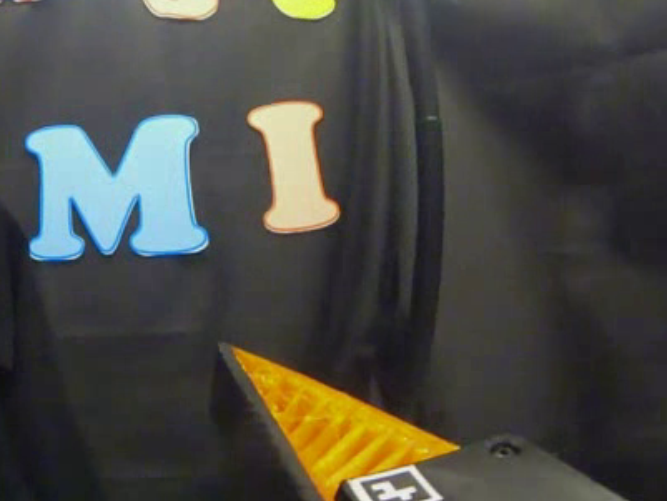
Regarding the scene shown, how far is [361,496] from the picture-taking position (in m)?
0.10

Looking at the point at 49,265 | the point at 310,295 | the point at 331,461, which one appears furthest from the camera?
the point at 310,295

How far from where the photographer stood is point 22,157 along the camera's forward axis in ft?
2.82

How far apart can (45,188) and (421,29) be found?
838 millimetres

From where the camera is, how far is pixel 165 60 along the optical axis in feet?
3.18

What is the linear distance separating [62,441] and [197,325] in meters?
0.59

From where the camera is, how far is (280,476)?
11.2 cm

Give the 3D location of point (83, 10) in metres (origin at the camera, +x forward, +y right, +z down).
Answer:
(0.899, -0.487, -0.559)

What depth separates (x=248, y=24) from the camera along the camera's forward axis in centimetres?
104.1

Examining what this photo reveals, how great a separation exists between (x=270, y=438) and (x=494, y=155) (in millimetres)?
933

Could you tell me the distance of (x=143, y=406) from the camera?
0.96 metres

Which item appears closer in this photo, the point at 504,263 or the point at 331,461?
the point at 331,461

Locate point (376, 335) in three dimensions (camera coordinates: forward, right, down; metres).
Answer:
(1.148, 0.104, 0.204)

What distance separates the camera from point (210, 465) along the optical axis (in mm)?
1016

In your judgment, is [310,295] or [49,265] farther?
[310,295]

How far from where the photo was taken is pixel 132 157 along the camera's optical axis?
947mm

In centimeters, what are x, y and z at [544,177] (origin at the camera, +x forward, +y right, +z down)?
(89.9, 38.8, -11.4)

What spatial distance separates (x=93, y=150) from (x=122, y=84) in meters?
0.17

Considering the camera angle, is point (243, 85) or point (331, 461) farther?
point (243, 85)

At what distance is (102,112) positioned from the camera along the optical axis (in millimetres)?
921

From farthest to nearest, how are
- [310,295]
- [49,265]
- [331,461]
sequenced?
[310,295] > [49,265] > [331,461]

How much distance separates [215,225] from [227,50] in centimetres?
41.2

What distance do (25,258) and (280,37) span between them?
34.63 inches
